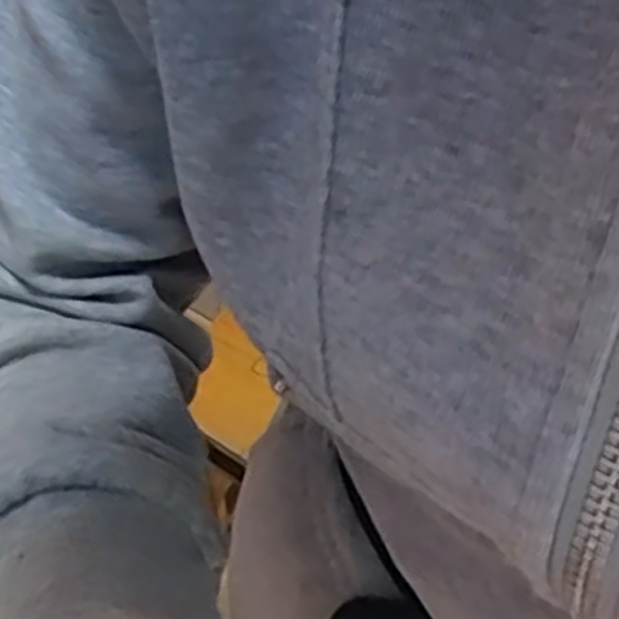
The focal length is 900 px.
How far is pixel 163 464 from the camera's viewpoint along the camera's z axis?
0.254 m

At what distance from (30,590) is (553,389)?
0.423ft

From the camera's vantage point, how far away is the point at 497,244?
0.172 metres

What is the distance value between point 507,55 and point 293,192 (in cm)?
6.7

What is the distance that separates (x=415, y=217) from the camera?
0.186m

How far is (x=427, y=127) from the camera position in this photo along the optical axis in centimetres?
18.3

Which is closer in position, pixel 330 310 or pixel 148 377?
pixel 330 310

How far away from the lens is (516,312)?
0.546 feet

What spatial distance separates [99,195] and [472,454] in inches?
6.25

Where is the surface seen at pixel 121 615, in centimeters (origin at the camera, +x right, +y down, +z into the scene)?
(-4.1, 6.7, 19.9)

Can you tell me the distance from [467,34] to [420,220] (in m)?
0.038

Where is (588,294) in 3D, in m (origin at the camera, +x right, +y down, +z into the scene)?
(0.045, -0.003, 0.148)

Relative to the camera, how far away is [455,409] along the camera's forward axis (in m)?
0.173

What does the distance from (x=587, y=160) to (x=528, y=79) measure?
0.030m

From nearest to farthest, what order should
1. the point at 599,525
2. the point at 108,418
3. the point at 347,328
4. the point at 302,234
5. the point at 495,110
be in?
the point at 599,525 → the point at 495,110 → the point at 347,328 → the point at 302,234 → the point at 108,418

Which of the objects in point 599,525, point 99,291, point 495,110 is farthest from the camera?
point 99,291

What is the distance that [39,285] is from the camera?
294 millimetres

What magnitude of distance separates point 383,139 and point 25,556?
0.132 metres

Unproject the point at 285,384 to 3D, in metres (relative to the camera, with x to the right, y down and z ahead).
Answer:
(-0.006, 0.020, 0.238)

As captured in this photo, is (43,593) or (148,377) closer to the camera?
(43,593)

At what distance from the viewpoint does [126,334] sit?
12.01 inches

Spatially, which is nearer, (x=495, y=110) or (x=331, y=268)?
(x=495, y=110)

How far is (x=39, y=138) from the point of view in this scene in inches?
10.95
